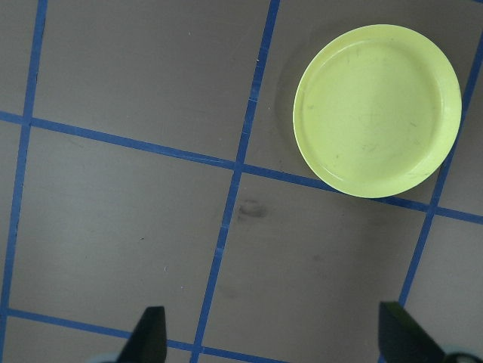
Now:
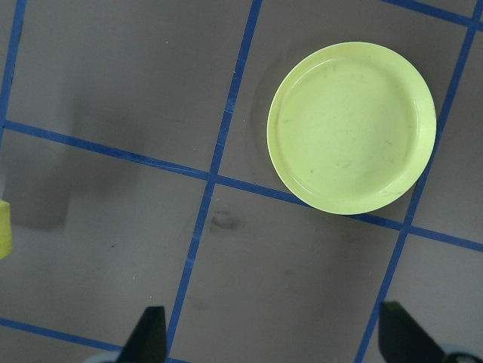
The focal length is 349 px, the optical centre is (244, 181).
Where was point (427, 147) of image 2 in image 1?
[452, 128]
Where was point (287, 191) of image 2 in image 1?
[314, 177]
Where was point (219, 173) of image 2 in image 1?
[246, 162]
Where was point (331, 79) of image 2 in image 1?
[355, 63]
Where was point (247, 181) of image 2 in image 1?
[274, 168]
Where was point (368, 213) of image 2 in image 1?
[394, 196]
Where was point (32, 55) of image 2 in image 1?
[56, 52]
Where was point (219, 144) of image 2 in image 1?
[244, 133]
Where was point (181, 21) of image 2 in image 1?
[203, 11]
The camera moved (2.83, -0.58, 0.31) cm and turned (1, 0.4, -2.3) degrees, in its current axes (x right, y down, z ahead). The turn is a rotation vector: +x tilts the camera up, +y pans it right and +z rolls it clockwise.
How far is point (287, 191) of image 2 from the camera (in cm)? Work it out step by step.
In image 1: (314, 177)
Lens distortion: small
Corrected for the turn = (314, 177) rotated by (-1, -0.4, 2.3) degrees = (311, 186)
Disparity in x = 311 - 287 = 24 px
Pixels from centre = 311 - 244 = 67 px
Depth = (focal length * move right - pixels from centre * move ahead) / disparity = (349 * 2.83 - 67 * 0.31) / 24 = (987.67 - 20.77) / 24 = 966.9 / 24 = 40.3 cm
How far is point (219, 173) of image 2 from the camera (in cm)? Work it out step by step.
In image 1: (246, 162)
Lens distortion: small
Corrected for the turn = (246, 162) rotated by (-1, -0.4, 2.3) degrees = (244, 168)
Disparity in x = 244 - 219 = 25 px
Pixels from centre = 244 - 244 = 0 px
Depth = (focal length * move right - pixels from centre * move ahead) / disparity = (349 * 2.83 - 0 * 0.31) / 25 = (987.67 - 0) / 25 = 987.67 / 25 = 39.5 cm
